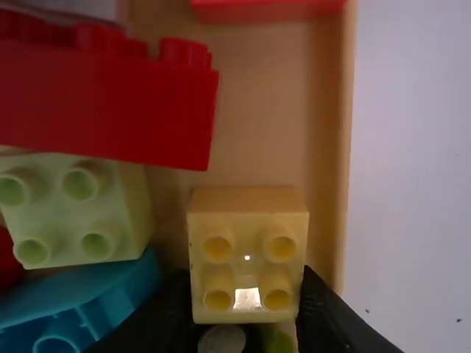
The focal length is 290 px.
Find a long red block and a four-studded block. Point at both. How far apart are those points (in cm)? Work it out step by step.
Long red block: at (111, 107), depth ≈ 5.4 cm
Four-studded block: at (249, 268), depth ≈ 7.8 cm
Difference across the image ≈ 4.6 cm
Depth difference = 7.8 - 5.4 = 2.4 cm
Straight-line distance = sqrt(difference across the image^2 + depth difference^2) = sqrt(4.6^2 + 2.4^2) = 5.2 cm
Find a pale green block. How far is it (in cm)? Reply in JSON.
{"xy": [73, 207], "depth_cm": 7.2}
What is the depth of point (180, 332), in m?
0.082
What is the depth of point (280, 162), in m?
0.090
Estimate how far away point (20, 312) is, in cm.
7.8
